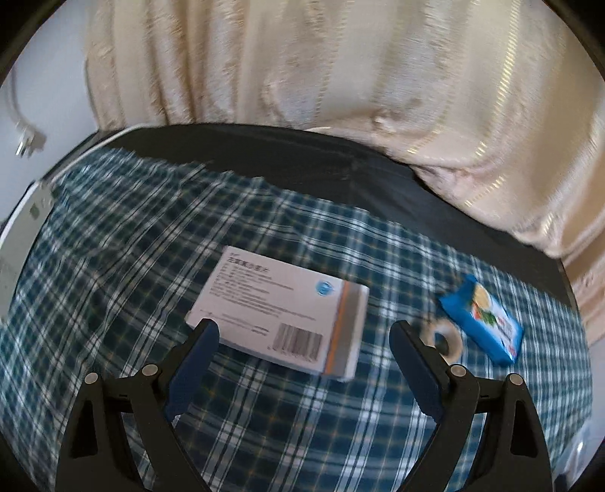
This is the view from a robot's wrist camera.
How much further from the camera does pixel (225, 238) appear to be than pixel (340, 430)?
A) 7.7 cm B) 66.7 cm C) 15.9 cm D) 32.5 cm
A
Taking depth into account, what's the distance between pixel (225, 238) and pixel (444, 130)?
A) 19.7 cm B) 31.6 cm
B
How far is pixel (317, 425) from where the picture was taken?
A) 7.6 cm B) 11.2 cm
B
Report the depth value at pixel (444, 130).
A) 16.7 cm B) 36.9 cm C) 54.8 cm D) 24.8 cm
D
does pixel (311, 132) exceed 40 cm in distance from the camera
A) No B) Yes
A
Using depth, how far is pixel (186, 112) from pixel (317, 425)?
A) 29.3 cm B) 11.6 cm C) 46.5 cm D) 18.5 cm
C
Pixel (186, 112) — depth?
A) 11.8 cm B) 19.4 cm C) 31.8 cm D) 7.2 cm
C
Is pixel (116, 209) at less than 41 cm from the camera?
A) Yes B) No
A
